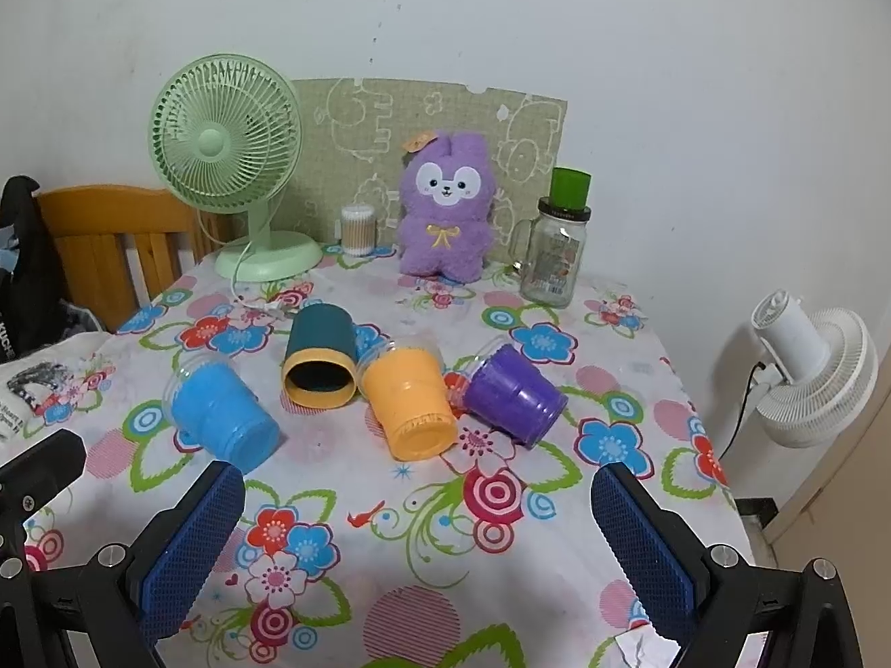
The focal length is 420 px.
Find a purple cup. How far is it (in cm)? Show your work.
Pixel: (512, 393)
Opposite edges: (477, 368), (548, 429)
Apparent size = sqrt((548 - 477)**2 + (429 - 368)**2) = 94 px
Physical size ~ 7.7 cm
Depth = focal length * physical size / apparent size = 420 * 7.7 / 94 = 34.4 cm
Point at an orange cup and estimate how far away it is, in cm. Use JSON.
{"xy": [411, 401], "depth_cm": 31.1}
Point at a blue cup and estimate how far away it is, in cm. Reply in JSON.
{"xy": [224, 415], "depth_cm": 28.2}
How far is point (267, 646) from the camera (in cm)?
19.2
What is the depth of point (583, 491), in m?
0.307
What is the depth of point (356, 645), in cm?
20.2
